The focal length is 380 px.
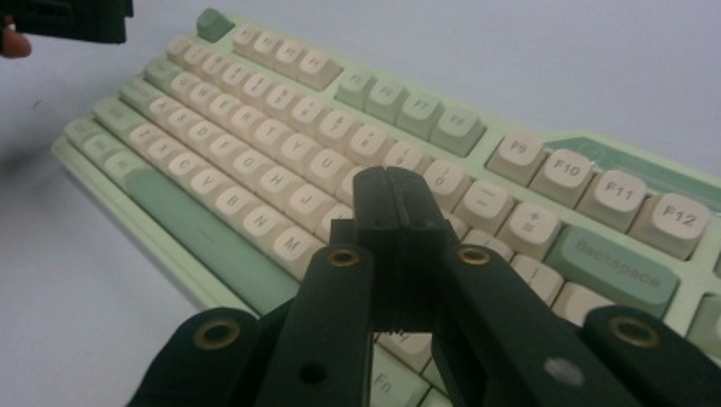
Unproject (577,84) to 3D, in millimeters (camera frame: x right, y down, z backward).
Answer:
(126, -69, -219)

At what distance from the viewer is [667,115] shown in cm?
19.8

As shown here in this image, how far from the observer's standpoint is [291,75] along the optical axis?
0.207m

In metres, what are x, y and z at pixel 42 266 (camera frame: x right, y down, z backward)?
(-0.168, 0.034, -0.197)

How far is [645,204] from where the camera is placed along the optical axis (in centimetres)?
13.4

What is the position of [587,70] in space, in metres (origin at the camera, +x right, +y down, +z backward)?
(0.135, -0.079, -0.224)

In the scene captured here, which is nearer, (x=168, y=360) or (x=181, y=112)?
(x=168, y=360)

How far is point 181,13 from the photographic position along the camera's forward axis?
328mm

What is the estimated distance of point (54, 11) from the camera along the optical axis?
0.167 metres

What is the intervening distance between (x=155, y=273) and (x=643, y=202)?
0.210 metres

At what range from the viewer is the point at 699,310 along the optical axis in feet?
0.382

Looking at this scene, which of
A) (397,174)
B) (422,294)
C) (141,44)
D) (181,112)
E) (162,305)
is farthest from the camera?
(141,44)

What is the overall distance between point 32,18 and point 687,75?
13.05 inches

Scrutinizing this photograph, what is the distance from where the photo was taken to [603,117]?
0.204m

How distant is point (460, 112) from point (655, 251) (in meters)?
0.088

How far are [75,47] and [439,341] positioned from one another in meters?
0.386

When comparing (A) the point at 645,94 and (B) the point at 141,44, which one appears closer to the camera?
(A) the point at 645,94

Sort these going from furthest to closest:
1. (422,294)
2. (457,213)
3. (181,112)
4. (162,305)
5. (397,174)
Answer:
(181,112) > (162,305) > (457,213) > (397,174) > (422,294)

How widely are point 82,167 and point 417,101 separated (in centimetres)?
18.0

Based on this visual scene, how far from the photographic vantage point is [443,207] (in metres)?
0.151

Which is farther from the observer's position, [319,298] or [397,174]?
[397,174]

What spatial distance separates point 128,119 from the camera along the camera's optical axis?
0.679ft

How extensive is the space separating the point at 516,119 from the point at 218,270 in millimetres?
173
